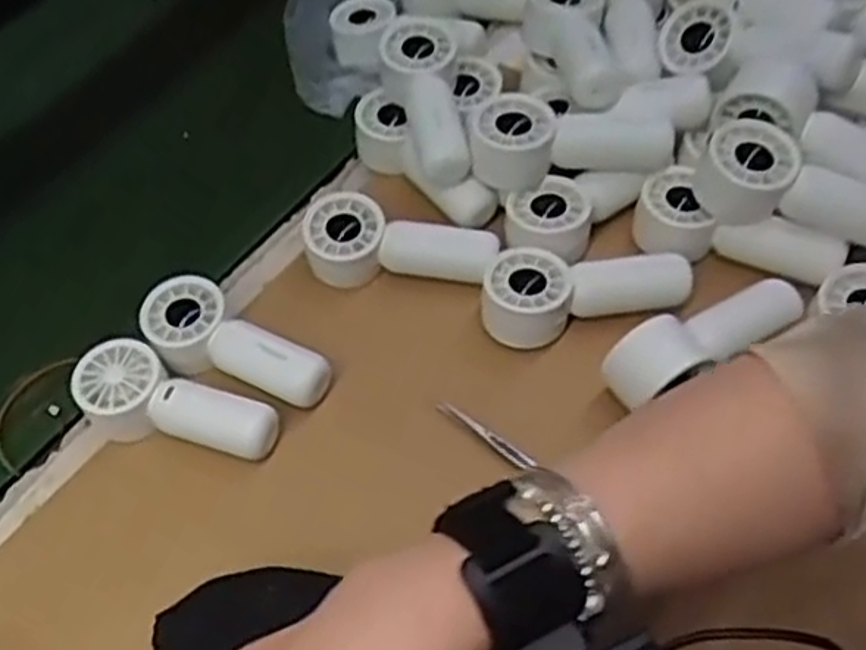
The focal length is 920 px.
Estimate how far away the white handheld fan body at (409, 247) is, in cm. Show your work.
Edge pixels: (302, 239), (499, 241)
Real size: about 11.4 cm
Size in pixels = sqrt((499 - 302)^2 + (241 - 239)^2) = 197 px
Depth = focal length * real size / size in pixels = 920 * 11.4 / 197 = 53.2 cm
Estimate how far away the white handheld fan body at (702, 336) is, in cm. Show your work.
Edge pixels: (604, 383), (790, 285)
Real size: about 10.8 cm
Size in pixels = sqrt((790 - 604)^2 + (383 - 285)^2) = 210 px
Depth = focal length * real size / size in pixels = 920 * 10.8 / 210 = 47.3 cm
